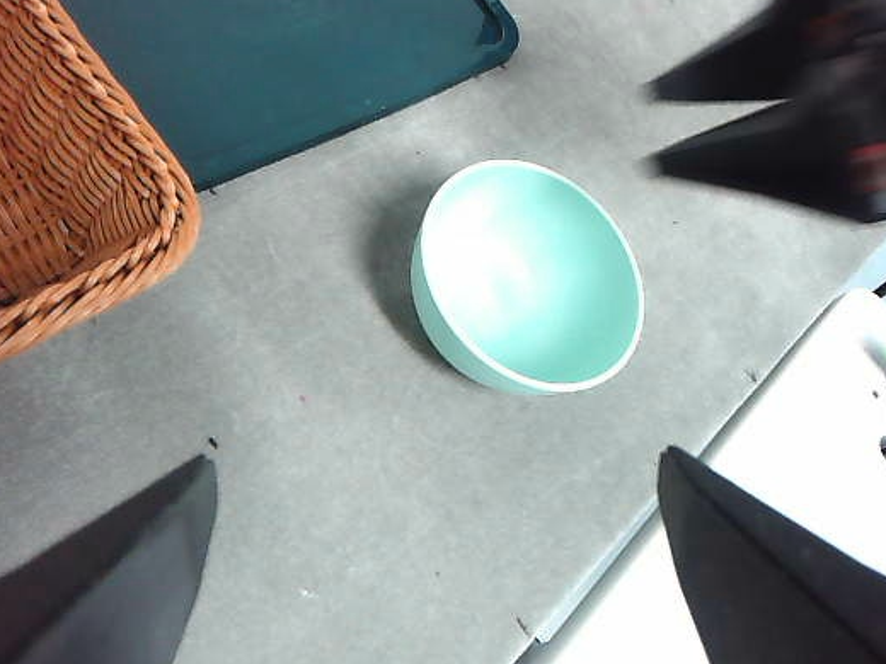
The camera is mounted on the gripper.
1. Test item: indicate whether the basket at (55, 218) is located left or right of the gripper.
It's left for the basket at (55, 218).
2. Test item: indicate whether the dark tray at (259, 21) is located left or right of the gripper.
It's left for the dark tray at (259, 21).
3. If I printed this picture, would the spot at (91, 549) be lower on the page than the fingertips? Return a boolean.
True.
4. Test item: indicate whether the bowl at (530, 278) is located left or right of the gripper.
It's right for the bowl at (530, 278).
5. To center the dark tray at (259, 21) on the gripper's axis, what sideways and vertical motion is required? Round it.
It's 10 cm to the left and 6 cm up.
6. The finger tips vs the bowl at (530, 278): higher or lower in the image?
The finger tips are lower in the image.
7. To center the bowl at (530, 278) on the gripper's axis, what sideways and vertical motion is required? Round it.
In the gripper's own frame, pointing the fingers straight at the bowl at (530, 278) calls for a shift of 5 cm to the right and 8 cm down.
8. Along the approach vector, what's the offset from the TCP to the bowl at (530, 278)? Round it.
Around 30 cm to go.
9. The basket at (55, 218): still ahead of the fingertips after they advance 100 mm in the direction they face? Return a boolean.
True
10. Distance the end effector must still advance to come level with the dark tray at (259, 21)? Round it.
34 cm.
